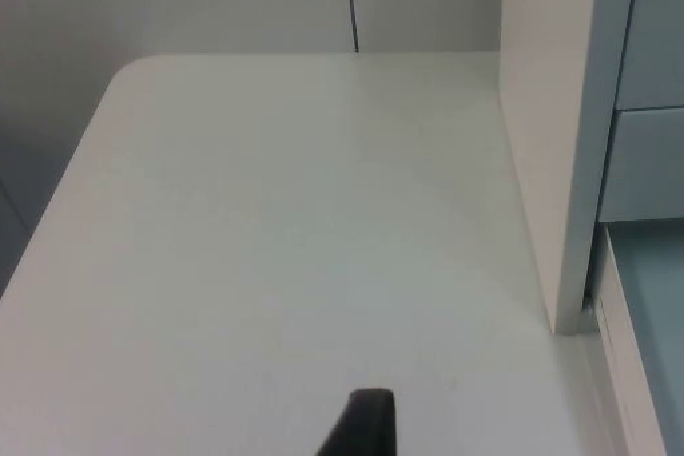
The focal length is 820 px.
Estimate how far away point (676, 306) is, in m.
0.492
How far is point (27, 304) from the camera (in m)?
0.544
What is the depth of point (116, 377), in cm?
49.9
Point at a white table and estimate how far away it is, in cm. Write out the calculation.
Position in the image: (290, 253)
Opposite edges: (10, 286), (537, 286)
Size in the image = 537 - 10 = 527 px
True size ≈ 35.3 cm
Depth = focal length · true size / size in the image = 820 · 35.3 / 527 = 54.9 cm
